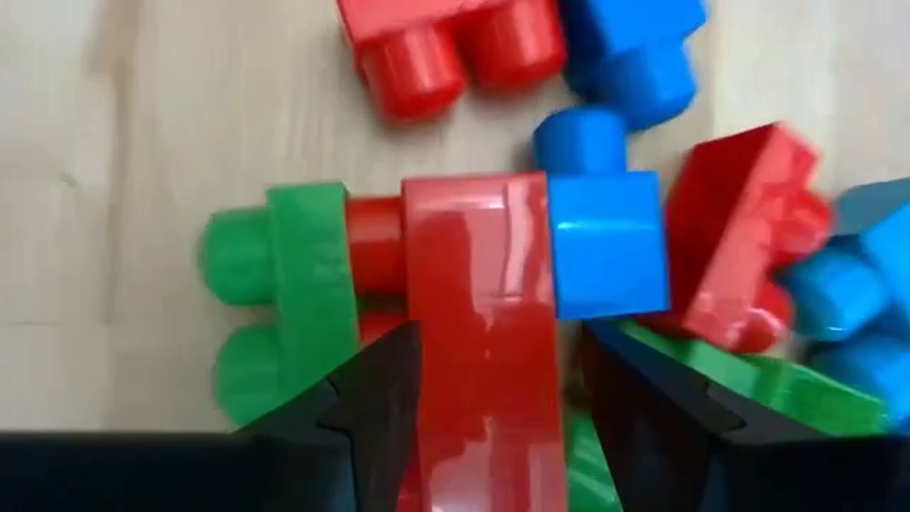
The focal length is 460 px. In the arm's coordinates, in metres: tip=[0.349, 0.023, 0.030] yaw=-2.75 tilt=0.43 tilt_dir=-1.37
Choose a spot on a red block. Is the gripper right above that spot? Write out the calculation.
Red block: pixel (475, 307)
Where the gripper would land: (498, 334)
Offset right in the picture ≈ -0.006 m
Offset up in the picture ≈ 0.007 m
Picture right, in the arm's axes = (cos(yaw), sin(yaw)) = (cos(-2.75), sin(-2.75)) = (-0.924, -0.382)
Picture up, in the arm's axes = (-sin(yaw), cos(yaw)) = (0.382, -0.924)
Move = offset right × picture right + offset up × picture up = -0.006 × (-0.924, -0.382) + 0.007 × (0.382, -0.924) = (0.008, -0.004) m
Goal = tip + move = (0.349, 0.023) + (0.008, -0.004) = (0.357, 0.019) m
Distance to move = √(0.008² + (-0.004)²) = 0.009 m
Lined up (within 0.02 m)? 0.009 < 0.02, so yes
